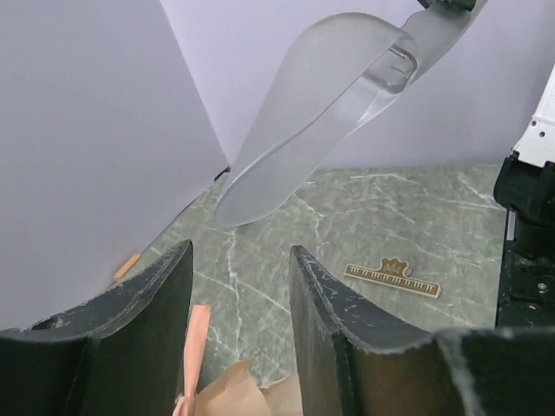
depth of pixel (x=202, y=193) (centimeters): 108
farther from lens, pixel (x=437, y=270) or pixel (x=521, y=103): pixel (x=521, y=103)
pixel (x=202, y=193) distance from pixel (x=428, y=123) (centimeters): 58
